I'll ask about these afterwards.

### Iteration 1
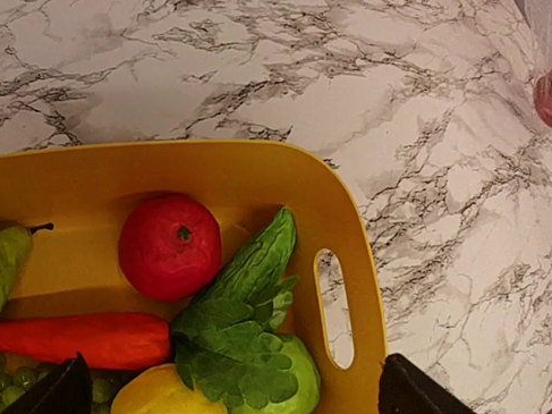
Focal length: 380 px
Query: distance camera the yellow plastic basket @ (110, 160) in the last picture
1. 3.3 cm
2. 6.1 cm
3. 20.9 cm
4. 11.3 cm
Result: 3. 20.9 cm
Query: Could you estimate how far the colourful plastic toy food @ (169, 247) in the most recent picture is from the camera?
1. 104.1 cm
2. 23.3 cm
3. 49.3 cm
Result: 2. 23.3 cm

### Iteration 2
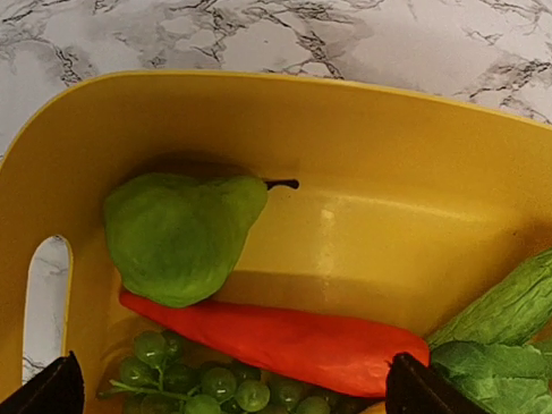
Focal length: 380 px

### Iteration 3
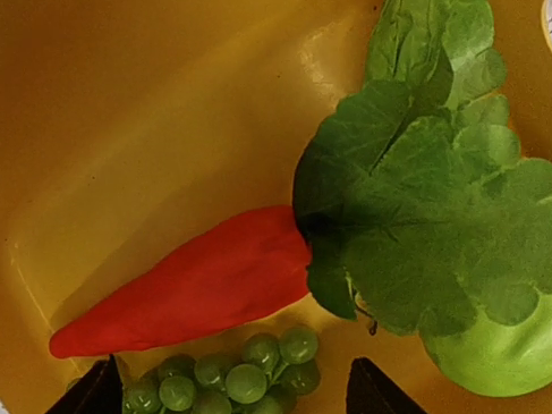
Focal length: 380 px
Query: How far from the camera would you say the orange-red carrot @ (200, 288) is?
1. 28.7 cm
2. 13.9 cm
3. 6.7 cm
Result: 2. 13.9 cm
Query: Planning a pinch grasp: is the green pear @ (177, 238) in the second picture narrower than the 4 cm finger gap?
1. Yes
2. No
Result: 2. No
